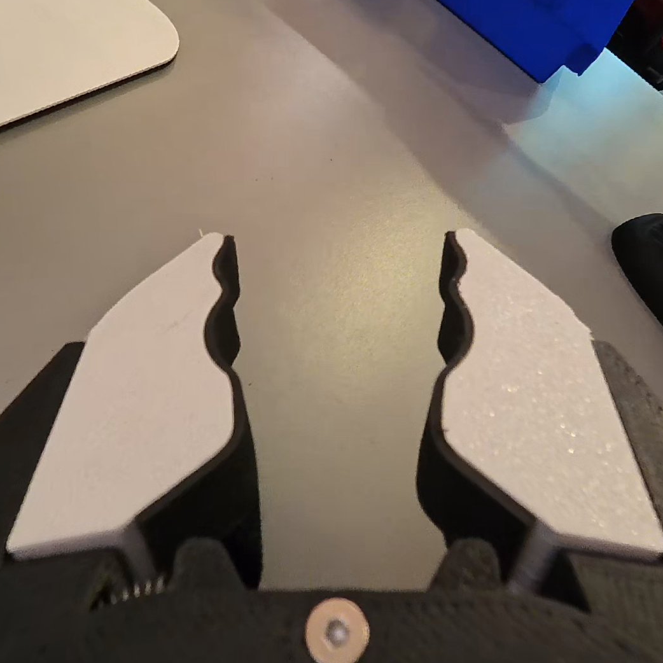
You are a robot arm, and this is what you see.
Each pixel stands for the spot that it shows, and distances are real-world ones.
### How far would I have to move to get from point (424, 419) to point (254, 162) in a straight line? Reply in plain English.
Around 136mm, point to point.

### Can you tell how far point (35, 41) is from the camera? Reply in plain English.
199mm from the camera.

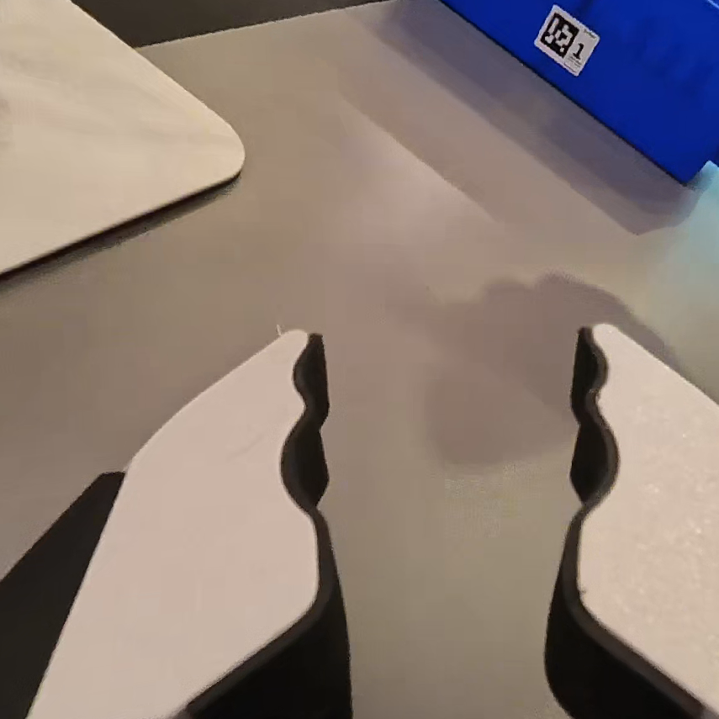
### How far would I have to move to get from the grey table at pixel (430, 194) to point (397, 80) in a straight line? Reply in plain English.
Around 107mm, point to point.

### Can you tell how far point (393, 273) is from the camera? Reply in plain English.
289mm from the camera.

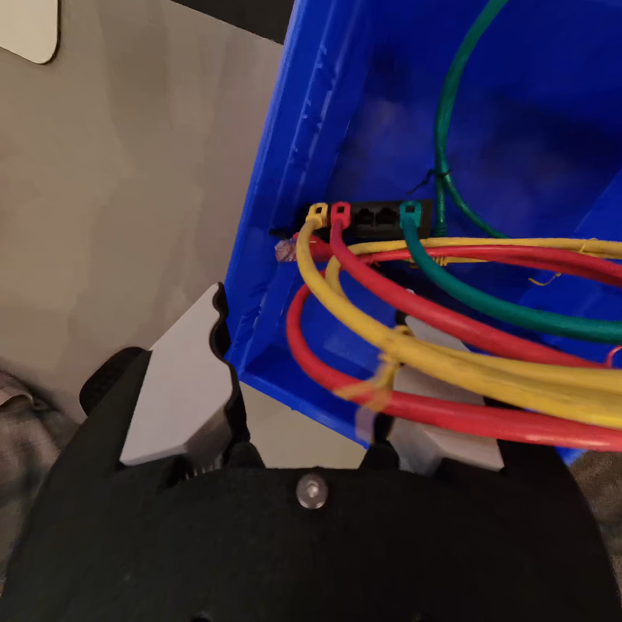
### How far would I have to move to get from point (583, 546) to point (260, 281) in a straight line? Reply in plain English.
Around 182mm, point to point.

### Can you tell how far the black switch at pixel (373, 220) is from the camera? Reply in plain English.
161mm from the camera.

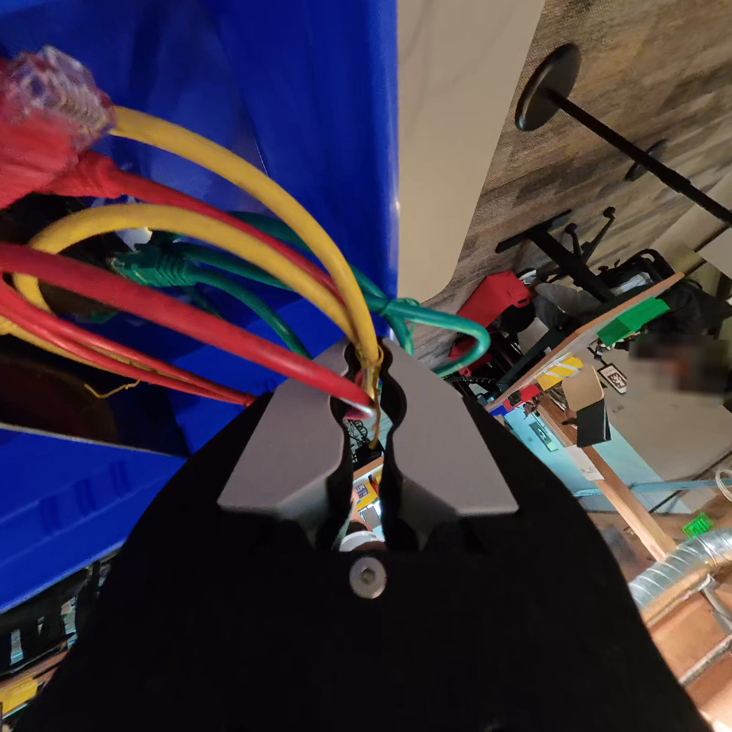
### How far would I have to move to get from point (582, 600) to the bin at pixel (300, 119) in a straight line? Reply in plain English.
Around 131mm, point to point.

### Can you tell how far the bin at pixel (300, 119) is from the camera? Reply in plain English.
91mm from the camera.

